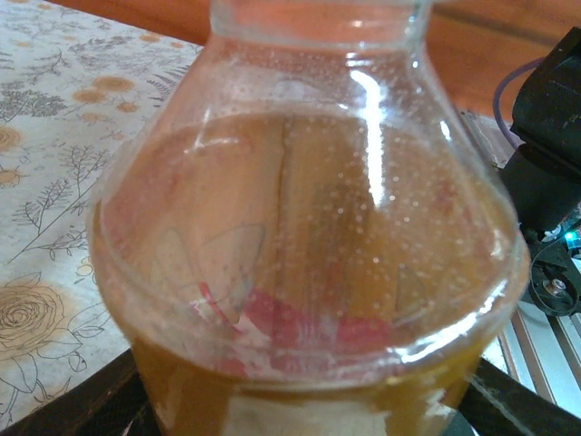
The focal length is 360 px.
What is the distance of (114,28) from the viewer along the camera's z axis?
0.511 metres

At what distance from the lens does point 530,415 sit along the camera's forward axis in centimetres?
5.4

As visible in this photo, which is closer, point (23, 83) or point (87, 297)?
point (87, 297)

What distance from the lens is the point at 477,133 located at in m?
0.505

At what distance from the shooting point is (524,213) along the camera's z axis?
0.943 feet

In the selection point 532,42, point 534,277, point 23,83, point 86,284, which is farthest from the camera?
point 532,42

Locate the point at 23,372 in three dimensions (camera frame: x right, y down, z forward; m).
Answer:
(-0.116, 0.067, 0.151)

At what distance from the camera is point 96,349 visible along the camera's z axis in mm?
166

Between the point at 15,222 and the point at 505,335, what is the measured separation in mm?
313

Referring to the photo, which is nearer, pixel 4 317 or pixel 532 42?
pixel 4 317

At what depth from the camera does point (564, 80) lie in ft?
0.782

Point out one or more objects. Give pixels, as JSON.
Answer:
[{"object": "amber bottle", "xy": [309, 227]}]

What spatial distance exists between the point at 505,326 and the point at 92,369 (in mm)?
236

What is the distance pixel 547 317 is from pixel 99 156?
1.156 ft

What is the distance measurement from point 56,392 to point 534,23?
0.659 m

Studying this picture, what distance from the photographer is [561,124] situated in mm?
241

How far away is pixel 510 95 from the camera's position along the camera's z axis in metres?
0.522

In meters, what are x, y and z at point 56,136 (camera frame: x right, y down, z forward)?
(-0.190, -0.065, 0.284)
